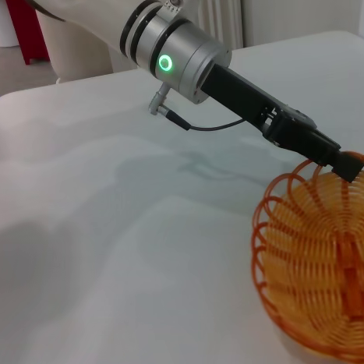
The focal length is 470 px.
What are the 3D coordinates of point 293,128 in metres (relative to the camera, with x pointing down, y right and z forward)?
(-0.038, 0.079, 0.331)

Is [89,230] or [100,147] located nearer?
[89,230]

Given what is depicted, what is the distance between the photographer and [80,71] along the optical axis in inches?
66.35

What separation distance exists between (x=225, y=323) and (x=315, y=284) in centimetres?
7.0

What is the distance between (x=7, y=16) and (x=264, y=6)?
1.74 metres

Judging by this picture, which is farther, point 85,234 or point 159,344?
point 85,234

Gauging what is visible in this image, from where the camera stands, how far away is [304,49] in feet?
2.45

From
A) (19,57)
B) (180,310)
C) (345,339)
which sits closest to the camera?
(345,339)

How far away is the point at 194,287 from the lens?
0.36m

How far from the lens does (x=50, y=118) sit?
0.65 meters

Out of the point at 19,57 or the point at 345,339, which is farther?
the point at 19,57

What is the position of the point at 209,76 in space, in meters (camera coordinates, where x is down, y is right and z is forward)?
(-0.079, 0.020, 0.352)

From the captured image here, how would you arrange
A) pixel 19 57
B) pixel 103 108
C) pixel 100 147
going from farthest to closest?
pixel 19 57 → pixel 103 108 → pixel 100 147

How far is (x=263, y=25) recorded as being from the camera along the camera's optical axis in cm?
156.6

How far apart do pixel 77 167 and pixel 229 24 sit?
143.3 centimetres

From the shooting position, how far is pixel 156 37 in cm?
35.4

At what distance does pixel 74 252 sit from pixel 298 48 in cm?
52.1

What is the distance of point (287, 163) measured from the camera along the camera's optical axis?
48.2 centimetres

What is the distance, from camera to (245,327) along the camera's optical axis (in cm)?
32.1

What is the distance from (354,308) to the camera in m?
0.31

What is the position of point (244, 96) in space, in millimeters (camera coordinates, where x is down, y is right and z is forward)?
(-63, 46, 348)

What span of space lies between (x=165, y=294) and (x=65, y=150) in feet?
0.89

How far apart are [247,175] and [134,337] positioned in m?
0.21
